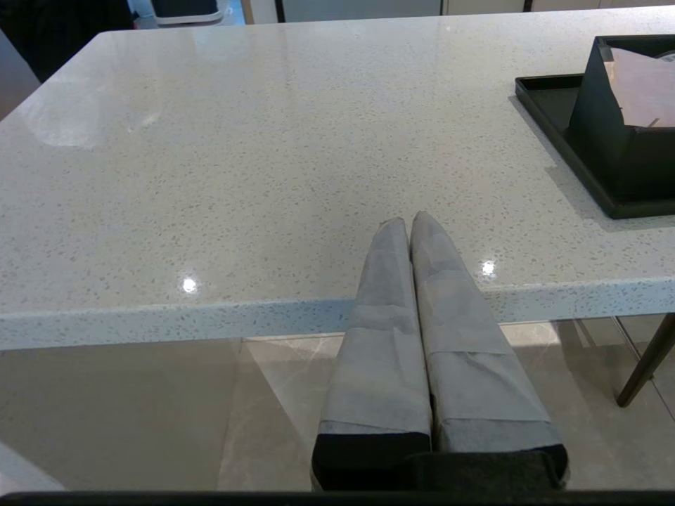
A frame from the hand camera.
Judging by eye, the point at <498, 296> is 0.309 metres from the camera.
The depth of the point at <588, 282> is 0.308 metres.
The point at <582, 339> sits 1.246 metres from the camera.
The point at <24, 291> has a depth from the camera of 0.335 metres.
From the viewpoint of this photo, the point at <197, 76> is 0.605 metres away.
The point at <63, 169> appears at a camera distance of 0.450 metres.
The point at <598, 121> appears at a camera distance of 0.378 metres.
